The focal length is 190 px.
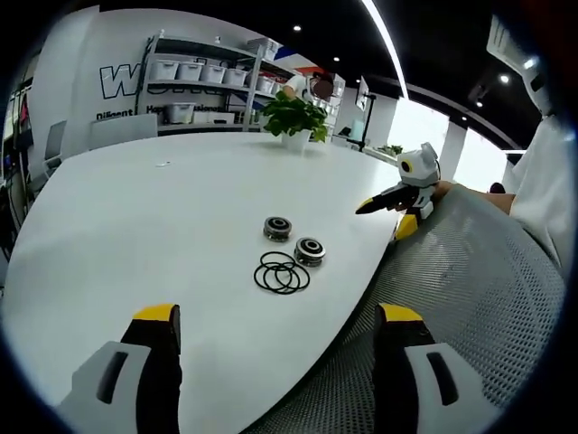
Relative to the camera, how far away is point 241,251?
24.6 centimetres

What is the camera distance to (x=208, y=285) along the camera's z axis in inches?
7.38

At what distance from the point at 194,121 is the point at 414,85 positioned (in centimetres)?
499.3

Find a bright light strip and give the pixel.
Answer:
(388, 45)

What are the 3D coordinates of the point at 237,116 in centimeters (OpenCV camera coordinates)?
(-76.3, -164.2, 262.9)

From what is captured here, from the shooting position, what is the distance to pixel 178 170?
17.51 inches

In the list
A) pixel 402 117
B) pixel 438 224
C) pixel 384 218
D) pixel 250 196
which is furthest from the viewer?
pixel 402 117

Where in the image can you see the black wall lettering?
(113, 115)

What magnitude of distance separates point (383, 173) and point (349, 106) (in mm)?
5119

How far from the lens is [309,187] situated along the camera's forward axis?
0.504m

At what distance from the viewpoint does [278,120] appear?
85.5cm

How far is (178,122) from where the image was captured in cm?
185.4

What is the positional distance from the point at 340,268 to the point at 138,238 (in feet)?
0.958

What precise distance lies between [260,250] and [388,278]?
19.5 centimetres

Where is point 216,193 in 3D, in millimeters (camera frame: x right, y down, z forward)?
(-143, -56, 374)

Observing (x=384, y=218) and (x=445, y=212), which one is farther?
(x=384, y=218)

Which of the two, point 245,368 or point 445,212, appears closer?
point 245,368

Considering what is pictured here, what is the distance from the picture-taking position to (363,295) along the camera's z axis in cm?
24.2

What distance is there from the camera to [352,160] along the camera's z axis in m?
1.137
